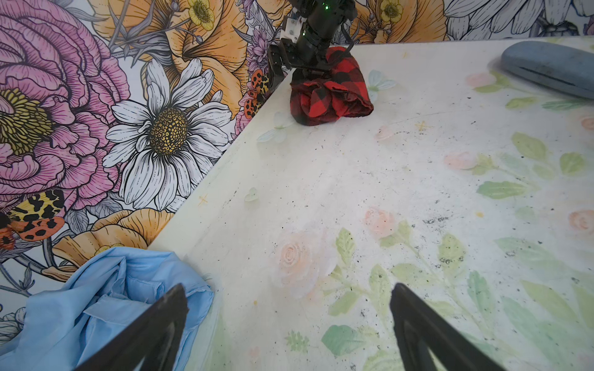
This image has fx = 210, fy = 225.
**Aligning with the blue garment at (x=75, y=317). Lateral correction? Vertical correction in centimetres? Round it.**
31 centimetres to the left and 21 centimetres down

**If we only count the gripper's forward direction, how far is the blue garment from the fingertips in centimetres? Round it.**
about 13 centimetres

